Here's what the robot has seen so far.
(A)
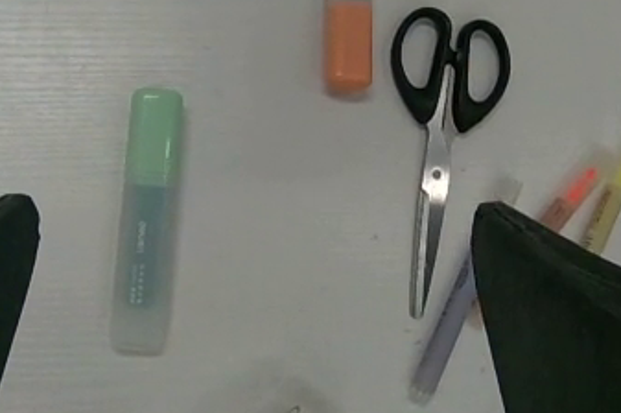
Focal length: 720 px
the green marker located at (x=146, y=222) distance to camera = 12.6 in.
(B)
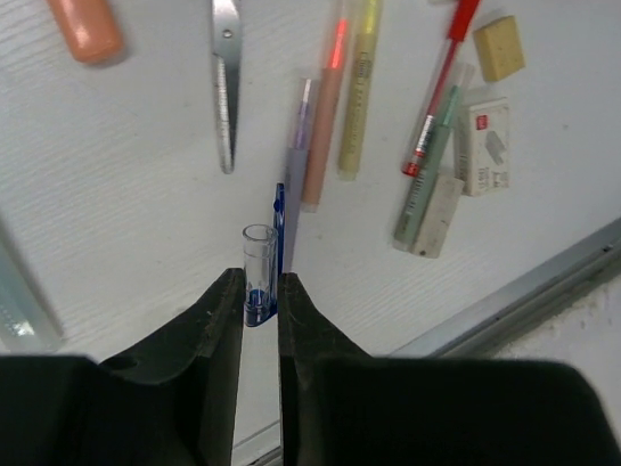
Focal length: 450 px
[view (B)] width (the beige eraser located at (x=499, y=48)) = 1.0 in.
